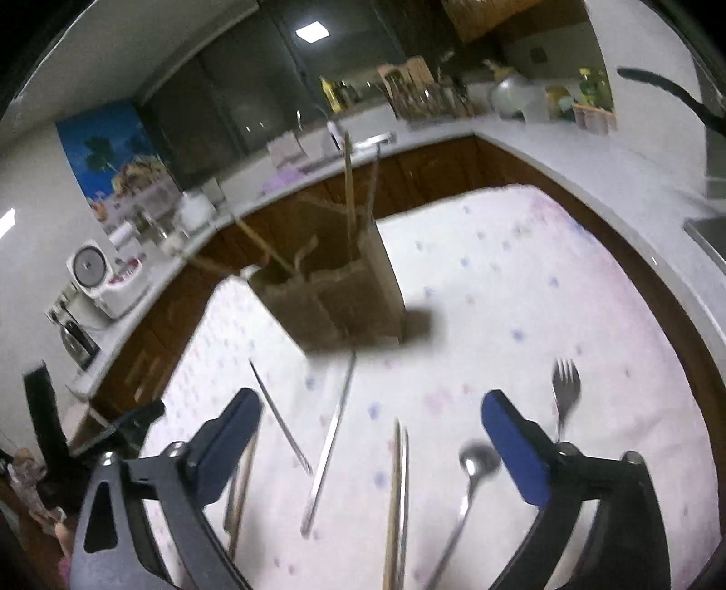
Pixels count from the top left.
Judging by eye, pixel <457, 244> is 16.8 inches from the camera.
The picture puts pixel <510, 118> at a depth of 34.8 inches.
When the wooden chopstick at <394, 504> and pixel <236, 202> are compared by camera distance, the farther is pixel <236, 202>.
The actual distance between the fork at <565, 390> and the spoon at <471, 470> is close to 4.4 inches.
The camera sees the spoon at <471, 470> at a depth of 7.6 inches.
